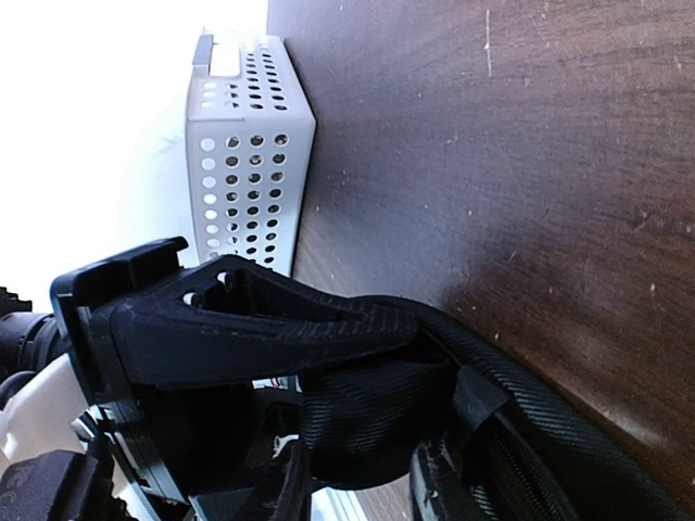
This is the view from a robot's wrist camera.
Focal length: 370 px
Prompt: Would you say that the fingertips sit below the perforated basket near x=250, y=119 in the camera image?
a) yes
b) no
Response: a

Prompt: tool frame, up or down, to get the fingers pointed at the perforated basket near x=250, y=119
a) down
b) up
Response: b

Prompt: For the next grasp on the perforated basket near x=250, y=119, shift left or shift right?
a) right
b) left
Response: b

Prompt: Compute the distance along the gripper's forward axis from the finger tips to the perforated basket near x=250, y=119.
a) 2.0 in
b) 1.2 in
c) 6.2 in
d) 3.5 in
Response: c

